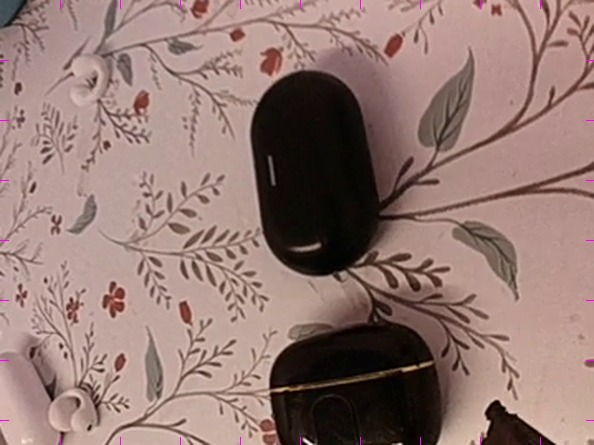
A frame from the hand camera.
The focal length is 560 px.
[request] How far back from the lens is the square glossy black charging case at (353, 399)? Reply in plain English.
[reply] Relative to the camera, the square glossy black charging case at (353, 399) sits at a depth of 0.151m.
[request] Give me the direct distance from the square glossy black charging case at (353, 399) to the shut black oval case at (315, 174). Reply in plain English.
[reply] From the square glossy black charging case at (353, 399) to the shut black oval case at (315, 174) it is 0.066m.
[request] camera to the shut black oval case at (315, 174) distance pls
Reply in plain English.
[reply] The z-distance from the camera to the shut black oval case at (315, 174) is 0.167m.
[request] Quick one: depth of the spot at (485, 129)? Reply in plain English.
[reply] The distance from the camera to the spot at (485, 129) is 0.160m.
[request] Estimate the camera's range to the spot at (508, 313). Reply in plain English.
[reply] The distance between the camera and the spot at (508, 313) comes out to 0.151m.
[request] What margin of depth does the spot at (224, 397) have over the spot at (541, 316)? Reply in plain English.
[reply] Seen from the camera, the spot at (224, 397) lies further off than the spot at (541, 316) by about 0.061m.
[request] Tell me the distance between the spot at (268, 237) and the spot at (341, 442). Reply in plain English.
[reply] The Euclidean distance from the spot at (268, 237) to the spot at (341, 442) measures 0.066m.
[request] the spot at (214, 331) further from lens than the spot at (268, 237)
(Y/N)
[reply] Y
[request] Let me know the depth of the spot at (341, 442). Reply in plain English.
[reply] Relative to the camera, the spot at (341, 442) sits at a depth of 0.151m.
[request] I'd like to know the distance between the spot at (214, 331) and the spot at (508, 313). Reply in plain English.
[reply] In the real scene, the spot at (214, 331) and the spot at (508, 313) are separated by 0.111m, point to point.
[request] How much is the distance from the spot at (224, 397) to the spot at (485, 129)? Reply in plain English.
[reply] The straight-line distance between the spot at (224, 397) and the spot at (485, 129) is 0.133m.
